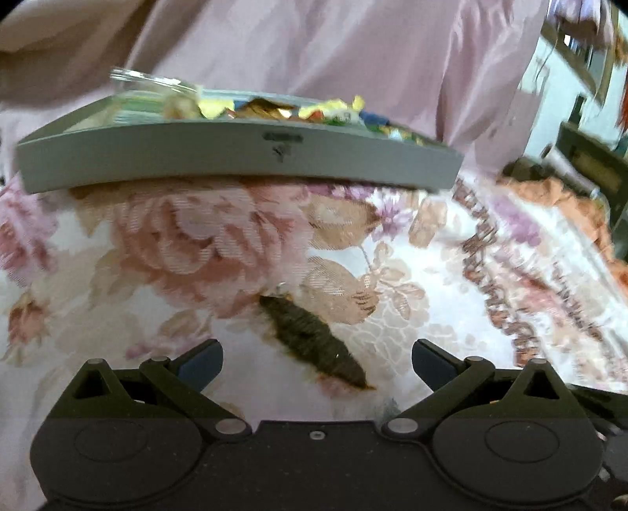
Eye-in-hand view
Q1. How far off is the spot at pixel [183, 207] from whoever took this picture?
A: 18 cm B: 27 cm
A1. A

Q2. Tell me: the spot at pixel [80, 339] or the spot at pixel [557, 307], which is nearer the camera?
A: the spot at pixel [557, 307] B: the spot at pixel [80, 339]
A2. B

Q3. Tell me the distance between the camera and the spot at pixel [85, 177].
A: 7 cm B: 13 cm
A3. B

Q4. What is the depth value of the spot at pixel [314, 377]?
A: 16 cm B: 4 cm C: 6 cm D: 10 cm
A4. A

